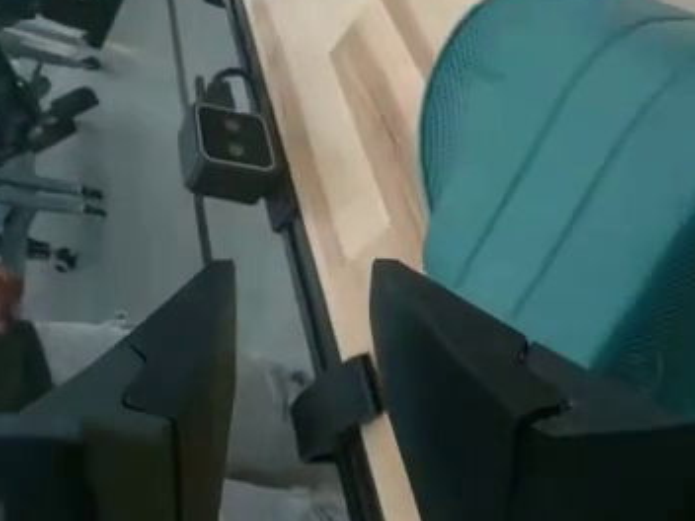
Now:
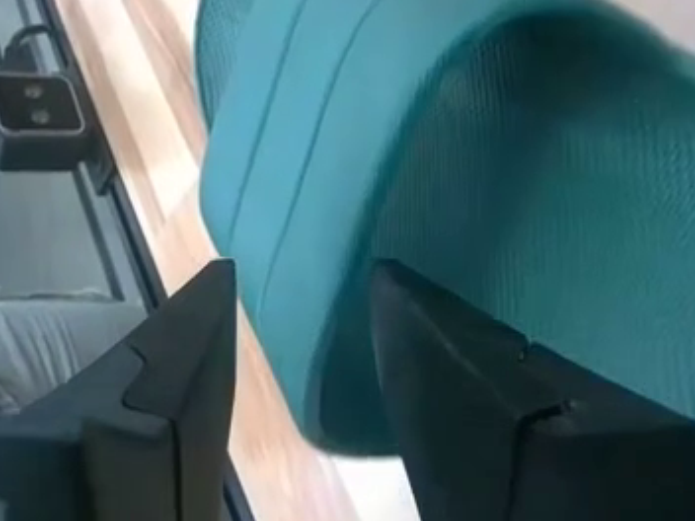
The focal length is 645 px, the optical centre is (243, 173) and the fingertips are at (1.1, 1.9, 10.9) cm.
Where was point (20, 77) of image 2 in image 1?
[223, 111]
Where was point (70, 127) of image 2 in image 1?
[260, 163]
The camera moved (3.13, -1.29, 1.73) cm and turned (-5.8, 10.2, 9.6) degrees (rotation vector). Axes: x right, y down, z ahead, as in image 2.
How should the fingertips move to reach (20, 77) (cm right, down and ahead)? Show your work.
Same point in image 1: (223, 111)
Lens distortion: small
Corrected for the turn = (223, 111) rotated by (5.8, -10.2, -9.6) degrees = (89, 56)
Parallax in x = 89 - 20 = 69 px
Pixels from centre = 89 - 243 = -154 px
Depth = (focal length × move right - pixels from centre × move ahead) / parallax = (645 × 3.13 - (-154) × 1.73) / 69 = (2018.85 - (-266.42)) / 69 = 2285.27 / 69 = 33.1 cm
Right of the camera = (x - centre x) × depth / focal length = (20 - 243) × 33.1 / 645 = -11.4 cm
Down from the camera = (y - centre y) × depth / focal length = (77 - 173) × 33.1 / 645 = -4.9 cm
Offset = (right, down, depth) - fingertips = (-11.4, -4.9, 33.1) - (1.1, 1.9, 10.9) = (-12.5, -6.8, 22.2) cm
Would closing now pinch that exact spot? no
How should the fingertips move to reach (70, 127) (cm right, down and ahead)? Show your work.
Same point in image 1: (260, 163)
Lens distortion: small
Corrected for the turn = (260, 163) rotated by (5.8, -10.2, -9.6) degrees = (137, 104)
Parallax in x = 137 - 70 = 67 px
Pixels from centre = 137 - 243 = -106 px
Depth = (focal length × move right - pixels from centre × move ahead) / parallax = (645 × 3.13 - (-106) × 1.73) / 67 = (2018.85 - (-183.38)) / 67 = 2202.23 / 67 = 32.9 cm
Right of the camera = (x - centre x) × depth / focal length = (70 - 243) × 32.9 / 645 = -8.8 cm
Down from the camera = (y - centre y) × depth / focal length = (127 - 173) × 32.9 / 645 = -2.3 cm
Offset = (right, down, depth) - fingertips = (-8.8, -2.3, 32.9) - (1.1, 1.9, 10.9) = (-9.9, -4.2, 22.0) cm
Would closing now pinch that exact spot? no
